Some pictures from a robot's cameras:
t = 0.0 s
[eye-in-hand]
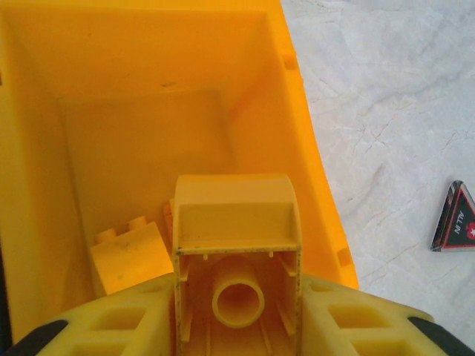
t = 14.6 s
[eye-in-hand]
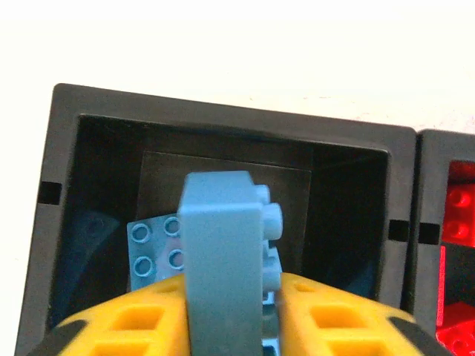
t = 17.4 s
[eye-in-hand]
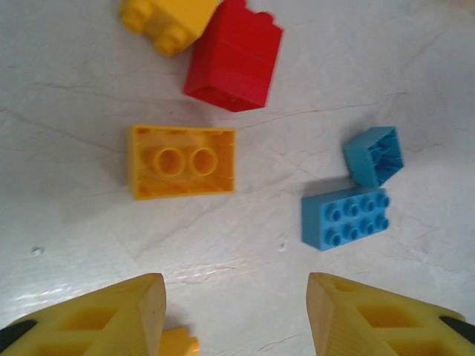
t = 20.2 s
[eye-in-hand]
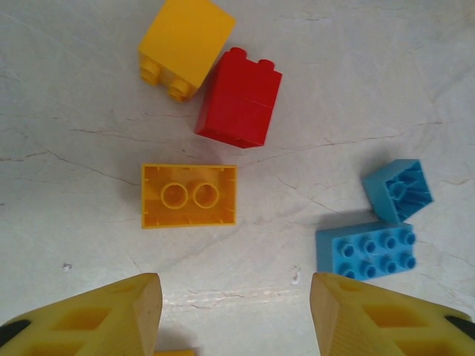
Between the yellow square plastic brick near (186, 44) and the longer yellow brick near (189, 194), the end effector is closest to the longer yellow brick.
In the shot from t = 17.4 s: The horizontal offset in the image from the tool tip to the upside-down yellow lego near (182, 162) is 2 cm left.
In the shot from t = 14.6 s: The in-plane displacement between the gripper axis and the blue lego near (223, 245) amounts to 0 cm left and 3 cm up.
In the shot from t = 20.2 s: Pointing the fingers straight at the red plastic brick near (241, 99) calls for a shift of 0 cm right and 5 cm up.
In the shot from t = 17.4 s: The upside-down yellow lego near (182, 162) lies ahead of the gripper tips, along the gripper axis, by 5 cm.
